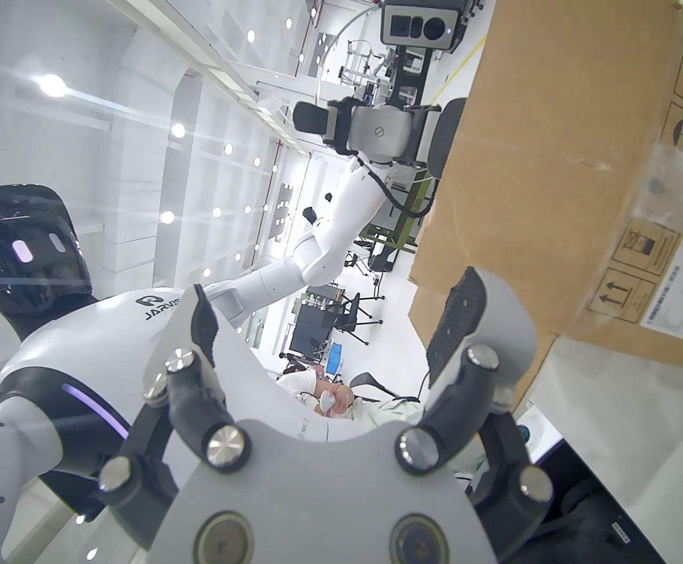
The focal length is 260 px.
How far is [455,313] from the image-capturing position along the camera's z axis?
0.298ft

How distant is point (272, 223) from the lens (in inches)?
274.64

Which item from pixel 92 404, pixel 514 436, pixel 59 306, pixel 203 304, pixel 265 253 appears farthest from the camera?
pixel 265 253

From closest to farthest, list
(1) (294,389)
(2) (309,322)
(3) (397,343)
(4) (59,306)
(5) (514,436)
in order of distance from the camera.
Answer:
(5) (514,436) → (4) (59,306) → (1) (294,389) → (3) (397,343) → (2) (309,322)

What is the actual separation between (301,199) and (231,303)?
21.514ft

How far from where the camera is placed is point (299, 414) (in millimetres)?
412

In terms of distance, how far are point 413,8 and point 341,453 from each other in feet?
0.994

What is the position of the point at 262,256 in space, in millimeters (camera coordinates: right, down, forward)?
(-2007, -493, 7093)

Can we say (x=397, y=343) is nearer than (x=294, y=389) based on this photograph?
No

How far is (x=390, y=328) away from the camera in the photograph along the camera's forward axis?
301.8cm

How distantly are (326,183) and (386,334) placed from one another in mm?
4744

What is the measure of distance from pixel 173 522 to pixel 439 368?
7.9cm

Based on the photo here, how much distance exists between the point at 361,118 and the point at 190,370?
245 mm

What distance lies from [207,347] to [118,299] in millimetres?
384

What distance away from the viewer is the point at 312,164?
665.3 cm

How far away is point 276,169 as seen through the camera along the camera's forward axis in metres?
6.893

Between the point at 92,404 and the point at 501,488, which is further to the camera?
the point at 92,404

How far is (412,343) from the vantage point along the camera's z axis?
91.28 inches

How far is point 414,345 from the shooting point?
2251 mm

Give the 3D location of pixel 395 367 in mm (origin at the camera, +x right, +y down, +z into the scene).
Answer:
(605, 924, 2496)

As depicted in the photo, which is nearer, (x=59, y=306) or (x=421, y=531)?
(x=421, y=531)

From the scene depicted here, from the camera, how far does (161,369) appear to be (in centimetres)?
8.0

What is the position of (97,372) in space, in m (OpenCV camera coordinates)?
(-0.251, 0.105, 0.255)
